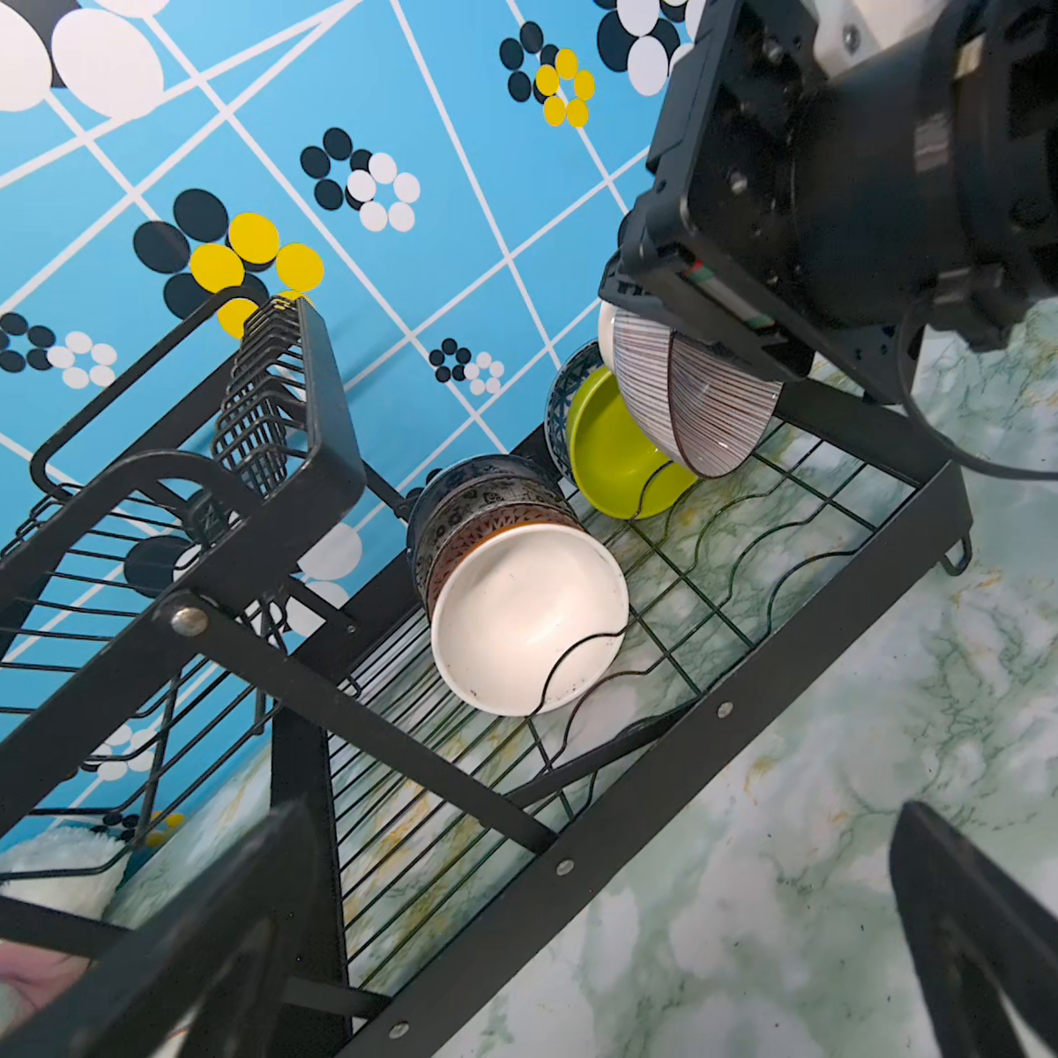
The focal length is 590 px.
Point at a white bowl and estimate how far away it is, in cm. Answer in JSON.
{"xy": [534, 592], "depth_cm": 38.9}
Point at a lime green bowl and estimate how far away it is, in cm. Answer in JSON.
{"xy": [616, 460], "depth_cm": 44.4}
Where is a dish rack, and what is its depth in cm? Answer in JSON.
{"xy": [299, 909], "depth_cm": 9.5}
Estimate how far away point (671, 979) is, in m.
0.264
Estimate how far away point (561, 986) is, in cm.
28.7
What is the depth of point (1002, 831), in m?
0.237
